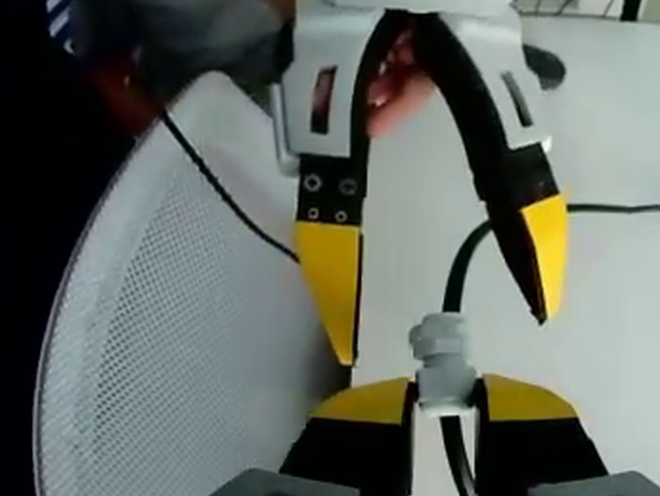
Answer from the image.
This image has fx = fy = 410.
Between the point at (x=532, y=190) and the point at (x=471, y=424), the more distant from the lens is the point at (x=471, y=424).
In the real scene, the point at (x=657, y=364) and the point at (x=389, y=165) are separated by 29 cm, point to point.
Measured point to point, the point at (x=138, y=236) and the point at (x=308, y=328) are 14 cm apart.
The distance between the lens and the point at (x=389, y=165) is 36 cm.
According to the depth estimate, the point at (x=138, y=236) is 23 cm from the camera.
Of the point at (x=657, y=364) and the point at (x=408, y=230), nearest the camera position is the point at (x=657, y=364).
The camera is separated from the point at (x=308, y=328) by 31 cm.
